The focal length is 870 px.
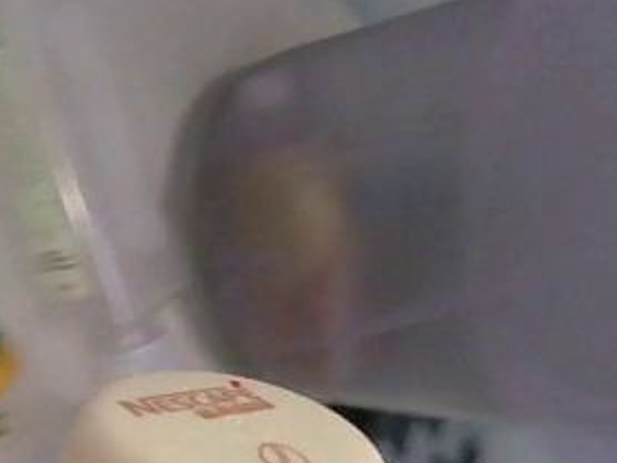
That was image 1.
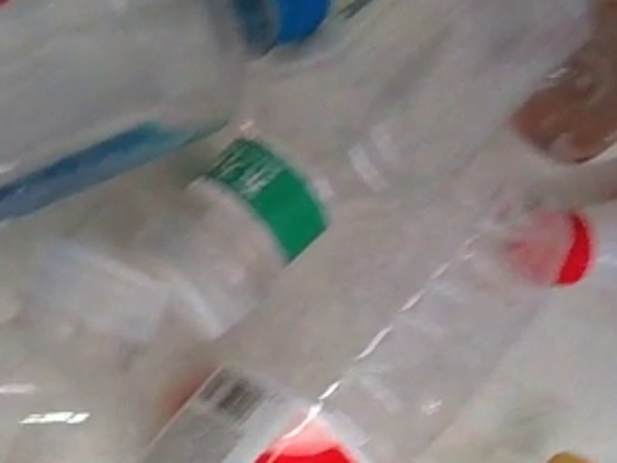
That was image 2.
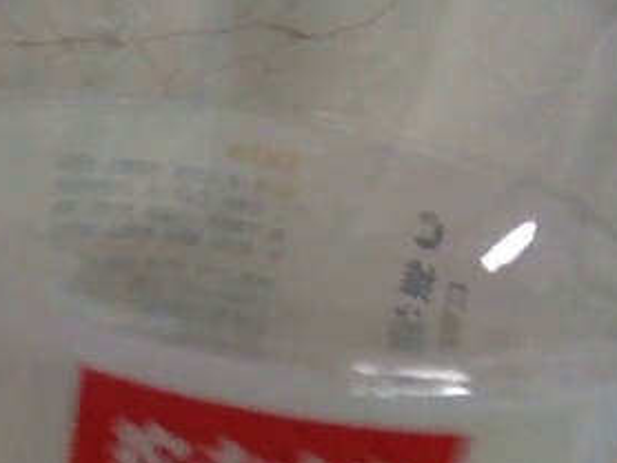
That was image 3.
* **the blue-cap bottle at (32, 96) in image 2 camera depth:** 20.8 centimetres.
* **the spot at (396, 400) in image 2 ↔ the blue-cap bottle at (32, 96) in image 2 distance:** 14.2 centimetres.
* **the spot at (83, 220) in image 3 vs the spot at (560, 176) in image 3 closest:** The spot at (83, 220) in image 3.
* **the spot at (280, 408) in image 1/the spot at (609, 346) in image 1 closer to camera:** The spot at (280, 408) in image 1.
